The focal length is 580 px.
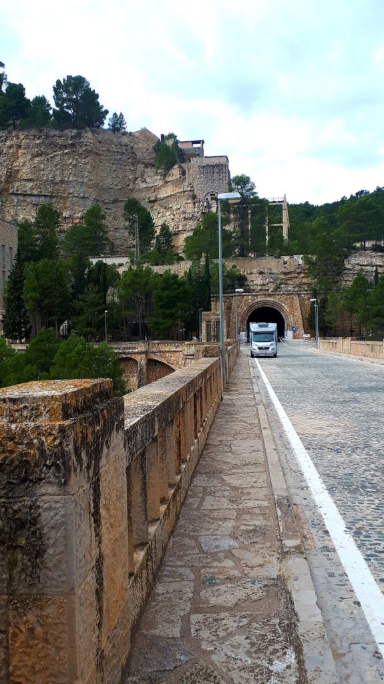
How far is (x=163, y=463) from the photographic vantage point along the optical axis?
4562 millimetres

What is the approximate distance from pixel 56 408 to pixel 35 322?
2919 inches

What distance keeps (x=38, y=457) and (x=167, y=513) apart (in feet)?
8.83

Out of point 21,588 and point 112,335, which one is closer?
point 21,588

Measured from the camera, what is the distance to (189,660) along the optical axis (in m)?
2.91

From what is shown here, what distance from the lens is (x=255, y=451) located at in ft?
26.2

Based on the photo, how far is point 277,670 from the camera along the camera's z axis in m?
2.87

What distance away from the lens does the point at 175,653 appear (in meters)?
2.97

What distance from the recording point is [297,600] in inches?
141

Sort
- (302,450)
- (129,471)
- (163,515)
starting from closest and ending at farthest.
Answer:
1. (129,471)
2. (163,515)
3. (302,450)

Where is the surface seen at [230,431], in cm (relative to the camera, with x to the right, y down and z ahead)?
(63, 148, 962)

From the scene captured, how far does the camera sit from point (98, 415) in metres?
2.31

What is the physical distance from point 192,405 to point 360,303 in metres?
66.9

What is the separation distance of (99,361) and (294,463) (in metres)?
47.9

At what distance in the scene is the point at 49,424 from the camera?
1.99 meters

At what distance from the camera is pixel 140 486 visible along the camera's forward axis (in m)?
3.61

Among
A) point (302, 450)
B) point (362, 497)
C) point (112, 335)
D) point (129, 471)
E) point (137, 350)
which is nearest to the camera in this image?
point (129, 471)

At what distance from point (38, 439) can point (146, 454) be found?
203 centimetres

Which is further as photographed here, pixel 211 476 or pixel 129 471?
pixel 211 476

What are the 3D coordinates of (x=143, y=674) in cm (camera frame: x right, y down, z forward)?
(-23, 158, 275)

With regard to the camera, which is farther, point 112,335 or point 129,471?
point 112,335

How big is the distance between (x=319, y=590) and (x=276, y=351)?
34728 millimetres

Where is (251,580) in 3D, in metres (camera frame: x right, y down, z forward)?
(0.40, 1.60, 3.90)
